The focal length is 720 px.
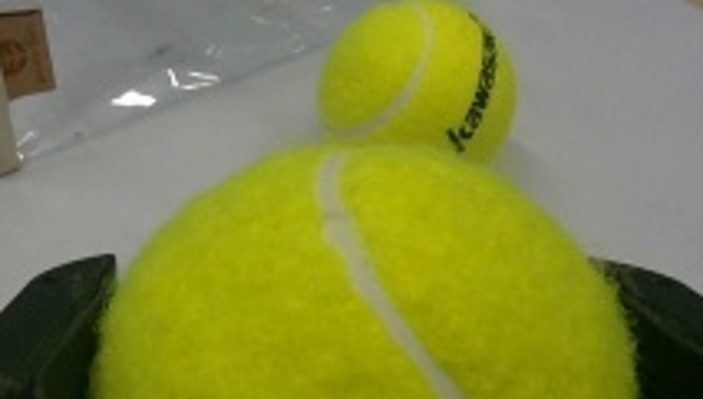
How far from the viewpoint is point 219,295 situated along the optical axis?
0.069m

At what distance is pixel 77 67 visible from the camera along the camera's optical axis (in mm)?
303

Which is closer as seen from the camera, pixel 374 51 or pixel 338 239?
pixel 338 239

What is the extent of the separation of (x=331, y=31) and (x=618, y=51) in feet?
0.426

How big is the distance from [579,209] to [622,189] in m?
0.022

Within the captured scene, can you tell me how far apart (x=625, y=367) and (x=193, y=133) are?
22.5 cm

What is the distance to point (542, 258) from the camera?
0.074 m

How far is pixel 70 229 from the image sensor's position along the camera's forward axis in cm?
24.0

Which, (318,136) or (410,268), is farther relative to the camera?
(318,136)

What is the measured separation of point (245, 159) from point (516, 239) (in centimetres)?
20.6

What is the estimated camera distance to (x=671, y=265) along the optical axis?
9.92 inches

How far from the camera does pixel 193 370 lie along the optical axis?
0.219 ft

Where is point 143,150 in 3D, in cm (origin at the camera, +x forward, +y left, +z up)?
(27.0, 7.9, 1.9)

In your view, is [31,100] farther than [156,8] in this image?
No

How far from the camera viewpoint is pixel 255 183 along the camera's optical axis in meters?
0.077

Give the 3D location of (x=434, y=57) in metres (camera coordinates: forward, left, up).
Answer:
(0.222, -0.024, 0.042)

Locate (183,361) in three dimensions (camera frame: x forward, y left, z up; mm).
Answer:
(68, 16, -16)

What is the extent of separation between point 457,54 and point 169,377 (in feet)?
0.573

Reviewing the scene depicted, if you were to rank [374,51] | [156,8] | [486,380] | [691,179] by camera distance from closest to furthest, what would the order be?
[486,380]
[374,51]
[691,179]
[156,8]

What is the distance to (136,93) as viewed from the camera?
0.294m

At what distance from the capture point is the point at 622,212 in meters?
0.268

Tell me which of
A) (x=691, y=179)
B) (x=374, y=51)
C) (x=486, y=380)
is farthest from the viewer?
(x=691, y=179)
